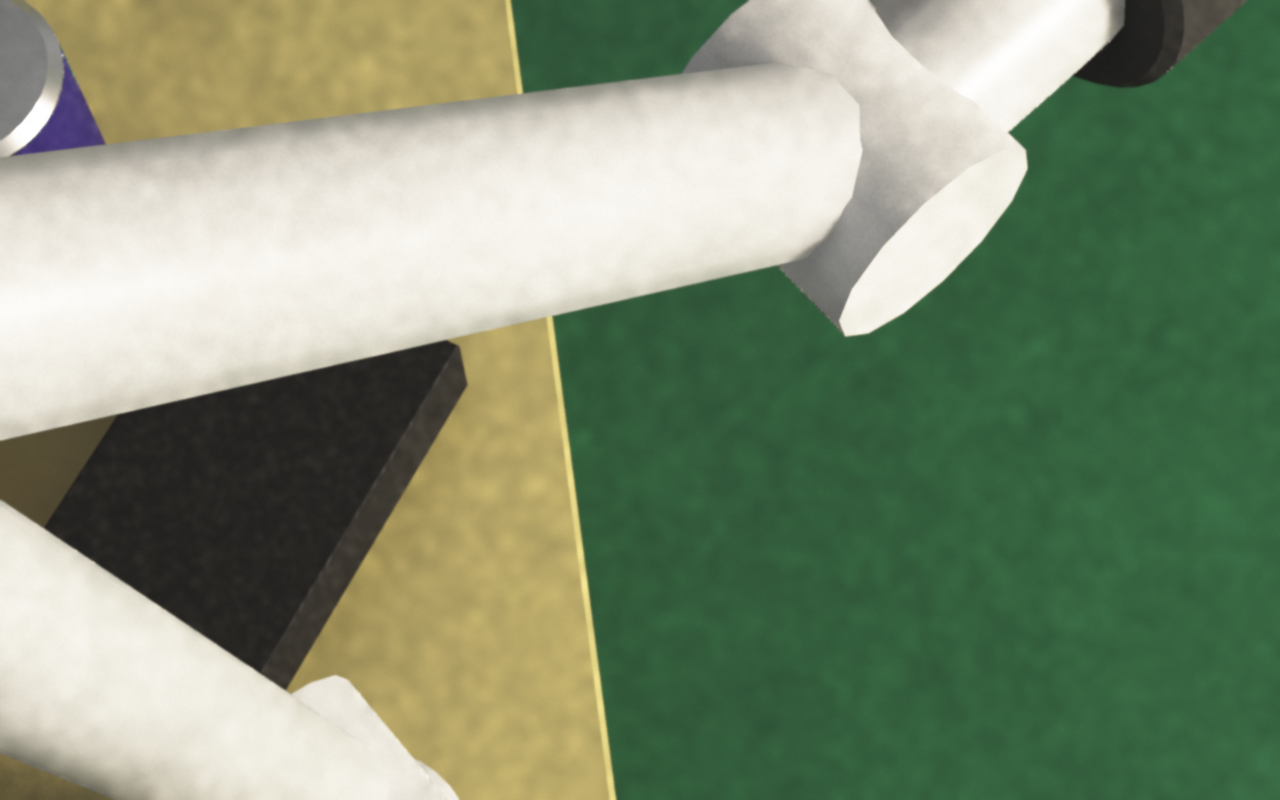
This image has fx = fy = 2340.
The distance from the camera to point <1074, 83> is 161cm.
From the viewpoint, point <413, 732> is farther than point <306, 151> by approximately 43cm.
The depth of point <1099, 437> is 150cm.
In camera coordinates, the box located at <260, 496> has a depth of 80cm.
